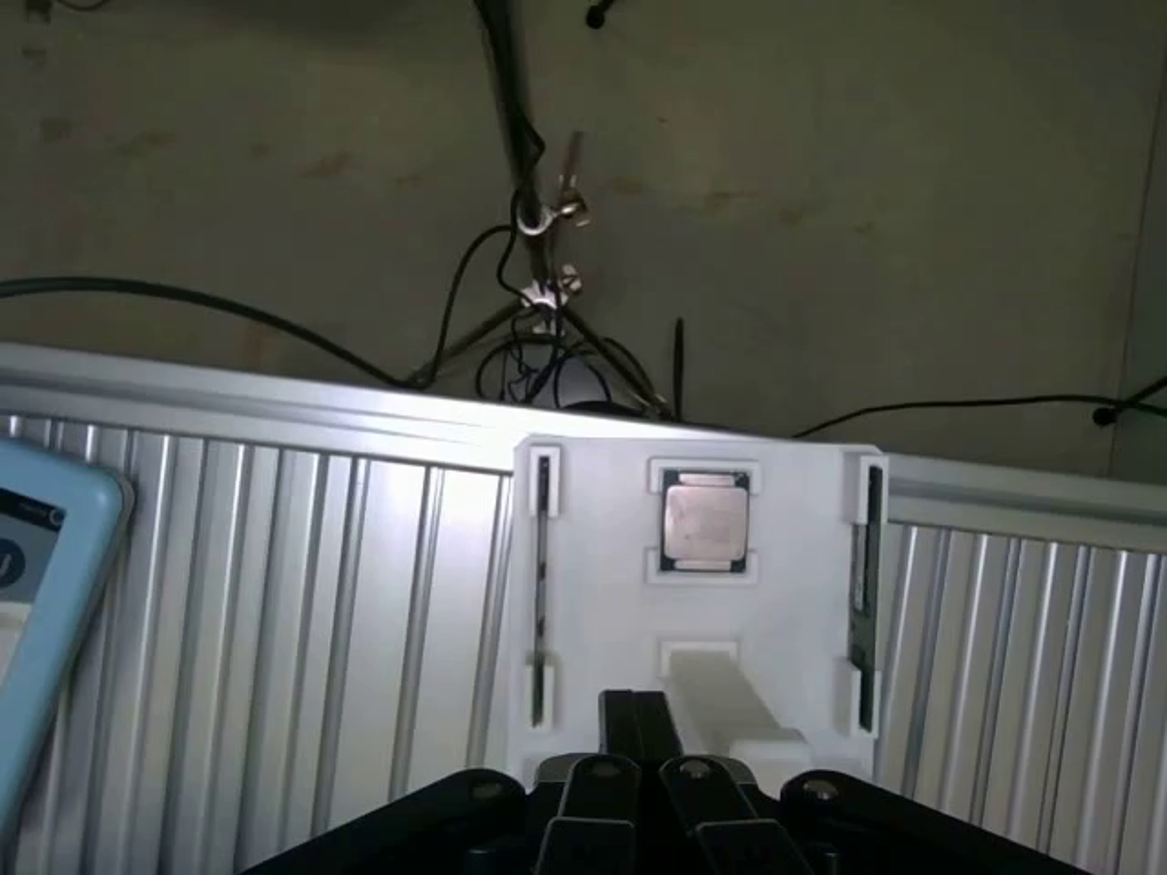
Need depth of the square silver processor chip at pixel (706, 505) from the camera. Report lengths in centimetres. 36.6
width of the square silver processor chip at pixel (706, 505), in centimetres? 4.3
